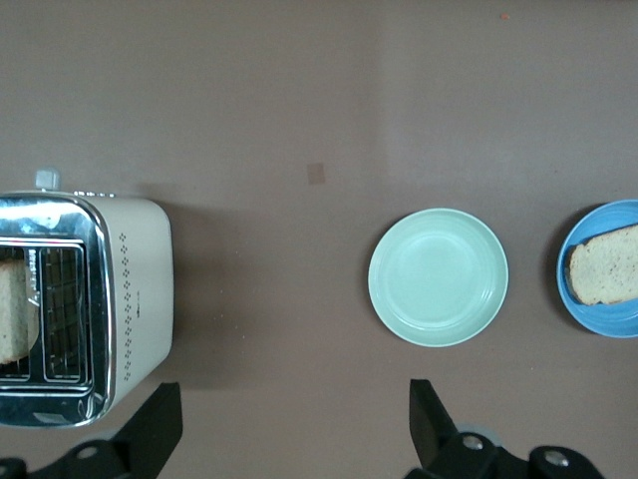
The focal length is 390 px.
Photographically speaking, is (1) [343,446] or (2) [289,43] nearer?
(2) [289,43]

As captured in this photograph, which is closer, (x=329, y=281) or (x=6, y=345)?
(x=6, y=345)

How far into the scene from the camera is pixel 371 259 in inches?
21.65

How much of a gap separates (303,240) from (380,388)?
0.829ft

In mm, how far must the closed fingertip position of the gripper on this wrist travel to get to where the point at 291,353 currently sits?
431

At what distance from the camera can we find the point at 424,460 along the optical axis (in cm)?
12.6

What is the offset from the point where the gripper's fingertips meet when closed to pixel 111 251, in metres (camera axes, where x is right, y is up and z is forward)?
(-0.207, 0.054, 0.232)

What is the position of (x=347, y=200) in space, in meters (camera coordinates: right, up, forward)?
(0.037, 0.063, 0.561)

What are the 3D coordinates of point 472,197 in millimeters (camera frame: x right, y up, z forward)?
(217, 68, 559)

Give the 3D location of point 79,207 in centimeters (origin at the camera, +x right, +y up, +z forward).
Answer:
(-24.1, 3.7, 38.1)

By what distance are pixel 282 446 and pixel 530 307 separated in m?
0.432

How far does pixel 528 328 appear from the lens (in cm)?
57.5

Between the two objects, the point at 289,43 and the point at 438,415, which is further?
the point at 289,43

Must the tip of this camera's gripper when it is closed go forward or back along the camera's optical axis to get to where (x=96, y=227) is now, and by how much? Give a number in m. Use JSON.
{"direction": "forward", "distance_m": 0.220}

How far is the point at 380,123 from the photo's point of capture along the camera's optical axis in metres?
0.550

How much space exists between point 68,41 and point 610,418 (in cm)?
97.4

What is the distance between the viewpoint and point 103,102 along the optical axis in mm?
550

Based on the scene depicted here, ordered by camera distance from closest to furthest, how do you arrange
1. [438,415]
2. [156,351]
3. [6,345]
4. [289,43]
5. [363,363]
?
[438,415]
[6,345]
[156,351]
[289,43]
[363,363]

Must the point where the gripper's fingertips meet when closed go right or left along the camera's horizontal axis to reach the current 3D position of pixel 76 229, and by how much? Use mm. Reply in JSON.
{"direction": "left", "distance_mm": 234}

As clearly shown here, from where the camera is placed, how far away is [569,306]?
0.550 meters

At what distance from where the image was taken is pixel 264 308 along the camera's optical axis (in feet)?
1.890

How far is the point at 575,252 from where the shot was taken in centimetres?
54.9

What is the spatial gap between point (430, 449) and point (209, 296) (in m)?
0.497

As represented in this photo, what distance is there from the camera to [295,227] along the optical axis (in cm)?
56.5

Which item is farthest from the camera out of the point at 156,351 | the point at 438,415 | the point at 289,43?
the point at 289,43

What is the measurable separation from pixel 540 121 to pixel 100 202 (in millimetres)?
583

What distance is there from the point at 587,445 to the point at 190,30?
853 millimetres
